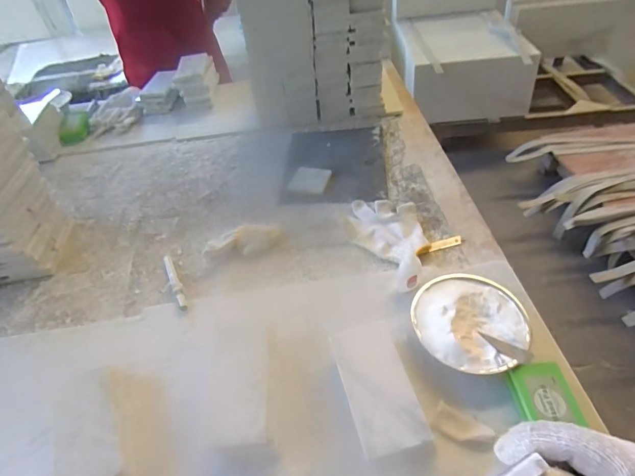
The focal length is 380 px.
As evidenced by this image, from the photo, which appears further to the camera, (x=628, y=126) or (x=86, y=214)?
(x=628, y=126)

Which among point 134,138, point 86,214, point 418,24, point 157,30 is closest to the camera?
point 86,214

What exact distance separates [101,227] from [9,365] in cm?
31.9

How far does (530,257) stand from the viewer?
194.0 cm

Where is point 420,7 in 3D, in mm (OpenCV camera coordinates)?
(592, -1327, 2197)

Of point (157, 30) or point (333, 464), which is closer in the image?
point (333, 464)

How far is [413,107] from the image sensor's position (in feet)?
3.357

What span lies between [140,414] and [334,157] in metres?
0.621

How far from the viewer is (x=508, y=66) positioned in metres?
1.875

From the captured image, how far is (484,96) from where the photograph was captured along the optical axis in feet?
6.496

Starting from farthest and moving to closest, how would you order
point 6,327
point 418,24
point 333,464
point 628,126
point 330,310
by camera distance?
point 418,24, point 628,126, point 6,327, point 330,310, point 333,464

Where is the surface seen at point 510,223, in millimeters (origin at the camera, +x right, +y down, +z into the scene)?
(995, -72, 1965)

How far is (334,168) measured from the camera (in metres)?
0.845

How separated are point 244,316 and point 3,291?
1.608 ft

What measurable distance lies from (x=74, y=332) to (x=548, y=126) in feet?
7.920

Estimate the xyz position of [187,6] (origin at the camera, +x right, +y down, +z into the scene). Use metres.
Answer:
(-0.411, -0.731, 1.208)

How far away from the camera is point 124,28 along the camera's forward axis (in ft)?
3.739

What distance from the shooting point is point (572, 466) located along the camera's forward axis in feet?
0.791

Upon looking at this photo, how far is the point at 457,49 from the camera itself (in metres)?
1.962

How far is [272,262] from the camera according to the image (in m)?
0.691

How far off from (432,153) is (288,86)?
14.73 inches

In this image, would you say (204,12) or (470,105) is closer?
(204,12)

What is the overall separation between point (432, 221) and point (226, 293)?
1.320 feet
